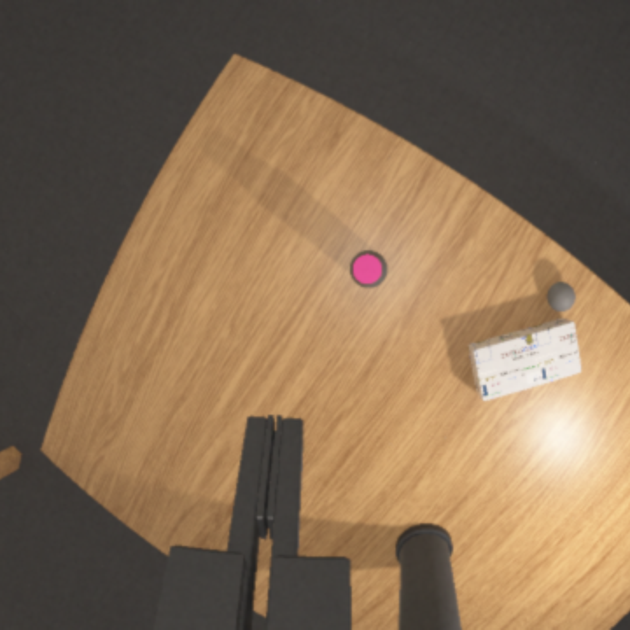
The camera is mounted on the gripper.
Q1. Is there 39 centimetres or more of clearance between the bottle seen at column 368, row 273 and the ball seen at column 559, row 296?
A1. No.

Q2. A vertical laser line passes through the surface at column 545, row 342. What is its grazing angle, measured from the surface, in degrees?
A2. 89 deg.

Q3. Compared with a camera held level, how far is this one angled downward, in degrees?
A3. 79 deg.

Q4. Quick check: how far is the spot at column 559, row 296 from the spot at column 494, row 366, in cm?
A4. 13 centimetres.

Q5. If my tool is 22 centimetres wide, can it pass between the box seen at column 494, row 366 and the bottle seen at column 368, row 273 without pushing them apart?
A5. No.

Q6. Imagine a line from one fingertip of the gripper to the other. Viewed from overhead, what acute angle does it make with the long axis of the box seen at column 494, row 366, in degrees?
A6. 17 deg.

